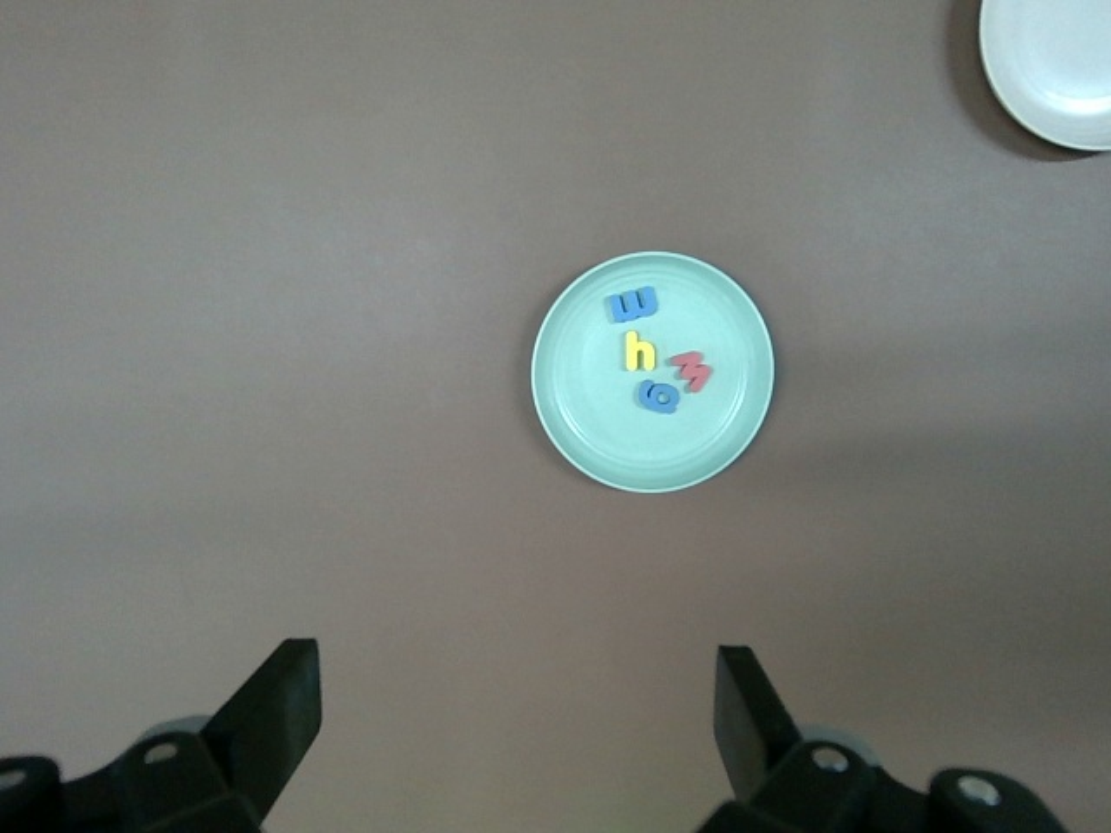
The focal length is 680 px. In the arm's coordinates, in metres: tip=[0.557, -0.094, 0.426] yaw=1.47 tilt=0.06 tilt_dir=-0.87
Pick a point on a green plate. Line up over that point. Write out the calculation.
Green plate: at (591, 417)
Going straight down, the gripper lands at: (570, 430)
Gap right in the picture ≈ 0.017 m
Gap up in the picture ≈ 0.011 m
Picture right, in the arm's axes = (cos(yaw), sin(yaw)) = (cos(1.47), sin(1.47)) = (0.101, 0.995)
Picture up, in the arm's axes = (-sin(yaw), cos(yaw)) = (-0.995, 0.101)
Move = gap right × picture right + gap up × picture up = 0.017 × (0.101, 0.995) + 0.011 × (-0.995, 0.101) = (-0.009, 0.018) m
Target = tip + move = (0.557, -0.094) + (-0.009, 0.018) = (0.548, -0.076) m
Length of the move = √((-0.009)² + 0.018²) = 0.02012 m
Already lined up (within 0.02 m)? 0.02012 ≥ 0.02, so no
